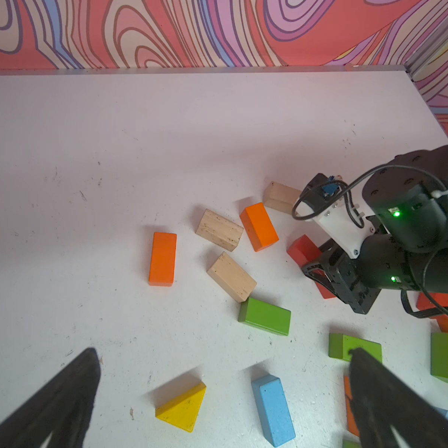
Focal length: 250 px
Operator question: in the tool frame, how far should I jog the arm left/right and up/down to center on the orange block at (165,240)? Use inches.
Left: 2.8 inches; down: 3.1 inches
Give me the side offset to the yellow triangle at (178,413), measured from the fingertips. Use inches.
Left: 1.8 inches
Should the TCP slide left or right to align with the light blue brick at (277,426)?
Right
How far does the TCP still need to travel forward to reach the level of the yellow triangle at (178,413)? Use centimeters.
~8.7 centimeters
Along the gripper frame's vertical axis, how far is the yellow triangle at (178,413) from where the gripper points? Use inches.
Down: 7.9 inches
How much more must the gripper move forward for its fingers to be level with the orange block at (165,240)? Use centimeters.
~21.2 centimeters
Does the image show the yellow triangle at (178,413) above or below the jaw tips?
Below
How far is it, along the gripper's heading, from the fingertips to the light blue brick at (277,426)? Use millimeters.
~90 millimeters
